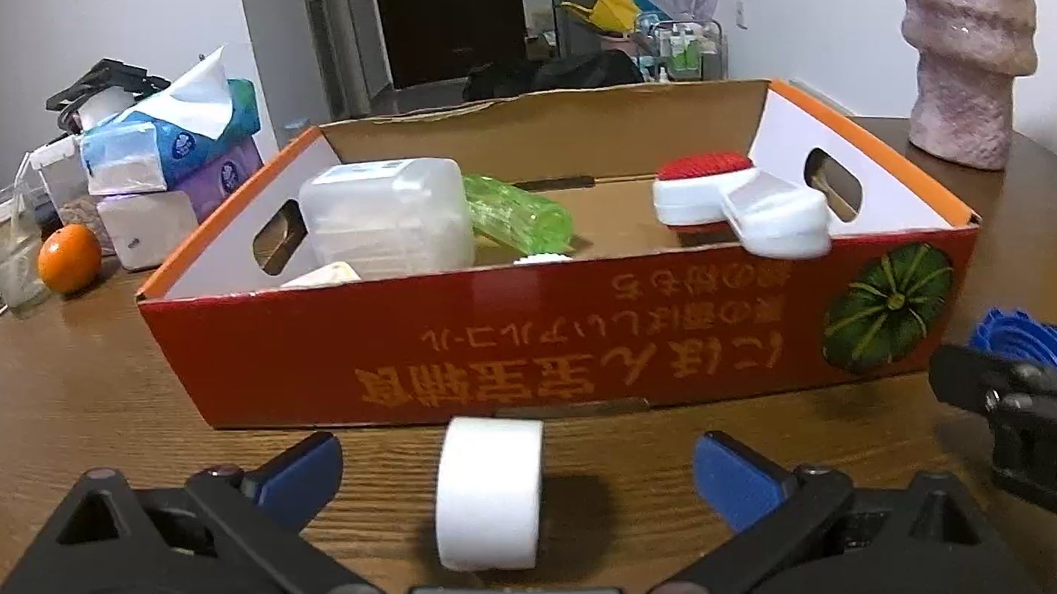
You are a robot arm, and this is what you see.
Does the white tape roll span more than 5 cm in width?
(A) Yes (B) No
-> B
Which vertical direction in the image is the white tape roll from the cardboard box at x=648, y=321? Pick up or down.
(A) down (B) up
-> A
